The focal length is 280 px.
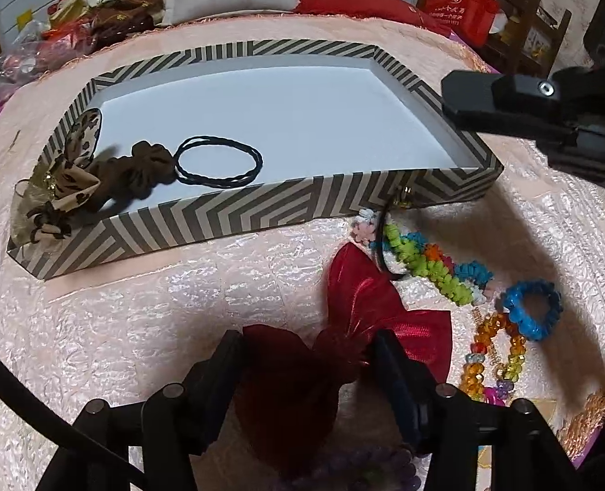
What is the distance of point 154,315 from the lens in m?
0.124

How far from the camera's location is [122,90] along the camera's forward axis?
22.7 cm

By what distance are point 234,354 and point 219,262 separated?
61 millimetres

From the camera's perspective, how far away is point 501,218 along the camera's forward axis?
0.186 m

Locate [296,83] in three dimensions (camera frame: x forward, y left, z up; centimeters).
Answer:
(25.2, 0.7, 16.5)

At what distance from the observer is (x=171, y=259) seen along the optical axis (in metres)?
0.141

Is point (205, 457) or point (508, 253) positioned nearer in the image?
point (205, 457)

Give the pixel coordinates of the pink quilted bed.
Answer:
[174,304]

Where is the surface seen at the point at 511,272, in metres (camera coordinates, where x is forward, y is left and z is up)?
(0.159, -0.147, -0.017)

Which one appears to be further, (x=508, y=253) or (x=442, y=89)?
(x=508, y=253)

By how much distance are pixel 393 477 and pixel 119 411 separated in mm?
114

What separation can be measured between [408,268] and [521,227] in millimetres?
133

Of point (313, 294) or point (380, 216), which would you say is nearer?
point (313, 294)

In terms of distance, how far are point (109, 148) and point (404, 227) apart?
0.235m

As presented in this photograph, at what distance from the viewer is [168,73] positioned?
0.236 metres

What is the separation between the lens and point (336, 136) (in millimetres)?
207

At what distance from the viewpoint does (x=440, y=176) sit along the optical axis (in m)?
0.149

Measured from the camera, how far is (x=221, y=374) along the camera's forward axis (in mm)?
80
